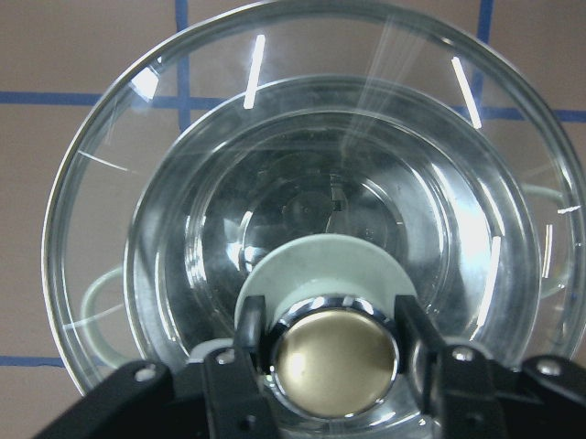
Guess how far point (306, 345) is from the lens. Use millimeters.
About 133 millimeters

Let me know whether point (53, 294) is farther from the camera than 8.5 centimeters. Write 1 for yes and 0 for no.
1

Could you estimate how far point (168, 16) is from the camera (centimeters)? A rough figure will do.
About 34 centimeters

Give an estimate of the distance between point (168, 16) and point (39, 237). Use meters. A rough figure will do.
About 0.22 meters

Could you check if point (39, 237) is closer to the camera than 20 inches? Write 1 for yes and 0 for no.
1

